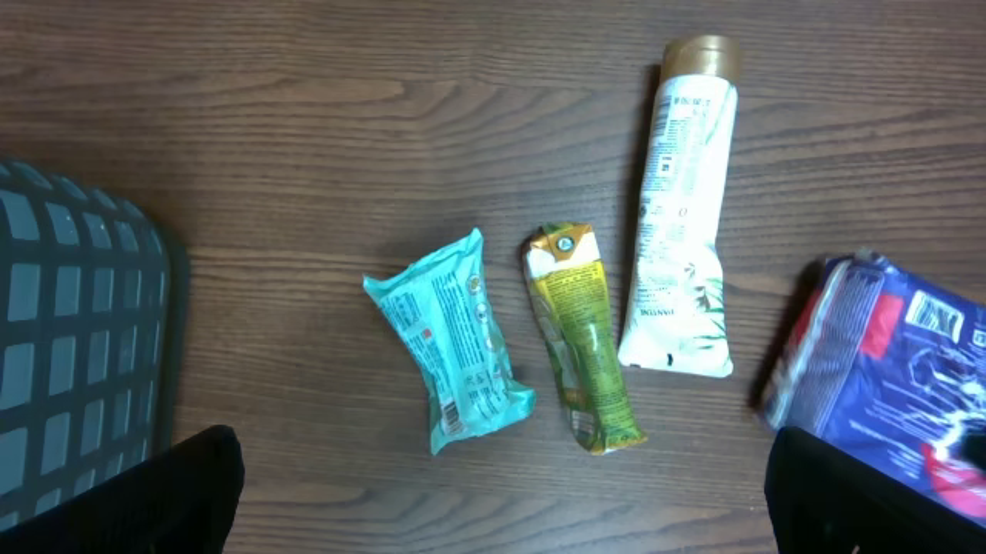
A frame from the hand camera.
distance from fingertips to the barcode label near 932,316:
310 millimeters.
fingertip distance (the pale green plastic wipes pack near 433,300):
226 millimeters.
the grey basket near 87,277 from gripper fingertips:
248 millimeters.
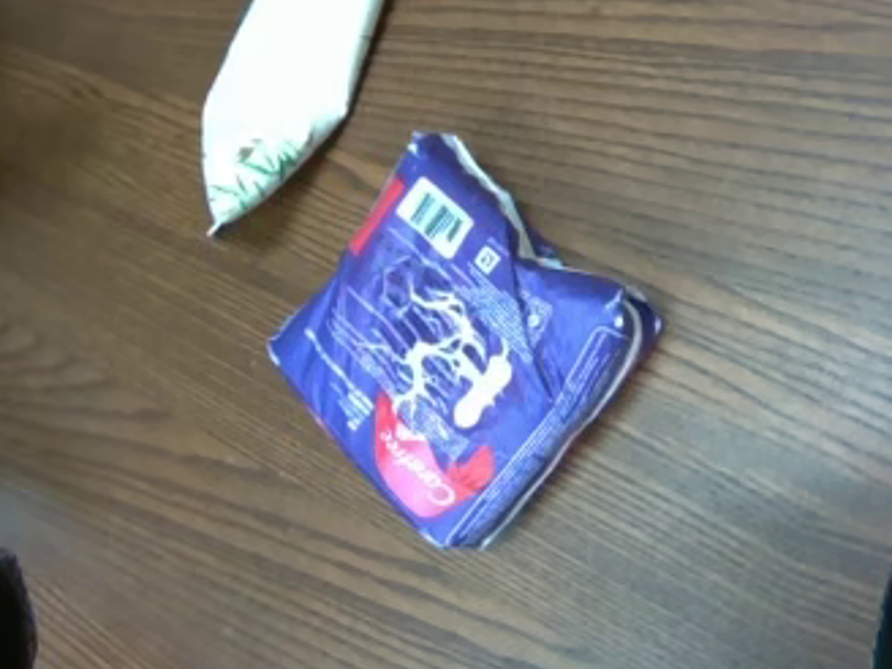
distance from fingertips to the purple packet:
249 millimeters.
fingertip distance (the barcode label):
273 millimeters.
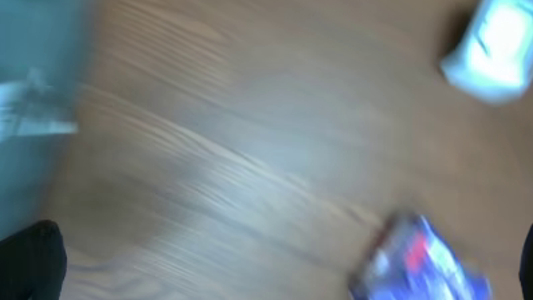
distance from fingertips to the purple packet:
448 millimeters.
